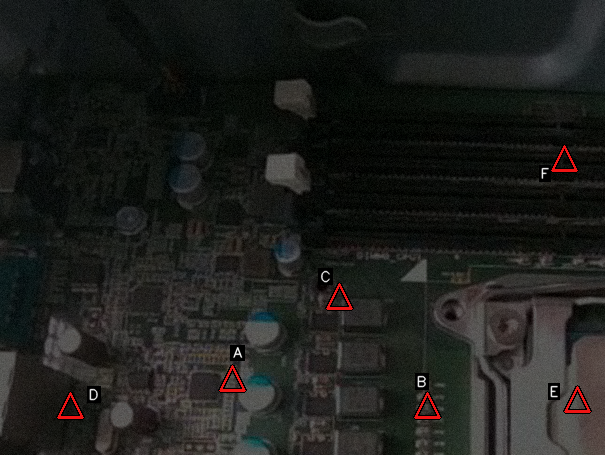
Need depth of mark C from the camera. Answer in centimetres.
18.4 centimeters
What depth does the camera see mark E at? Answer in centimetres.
16.1 centimeters
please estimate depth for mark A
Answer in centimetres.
18.0 centimeters
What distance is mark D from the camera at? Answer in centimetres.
18.3 centimeters
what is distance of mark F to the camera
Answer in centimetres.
18.7 centimeters
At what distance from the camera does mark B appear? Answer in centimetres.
17.1 centimeters
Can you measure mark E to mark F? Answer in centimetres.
6.3 centimeters
